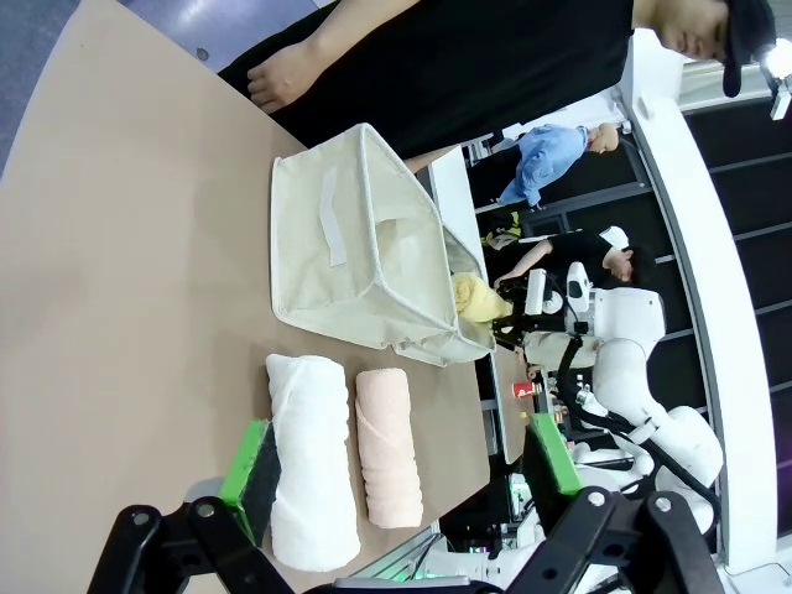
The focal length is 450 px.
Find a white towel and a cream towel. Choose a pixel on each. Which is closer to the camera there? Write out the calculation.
White towel: at (311, 459), depth ≈ 38.8 cm
Cream towel: at (386, 447), depth ≈ 55.3 cm
Depths: 38.8 < 55.3
Closer to the camera: white towel
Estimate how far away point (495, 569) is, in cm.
90.6
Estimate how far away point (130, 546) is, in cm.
7.7
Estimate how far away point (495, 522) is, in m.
1.827
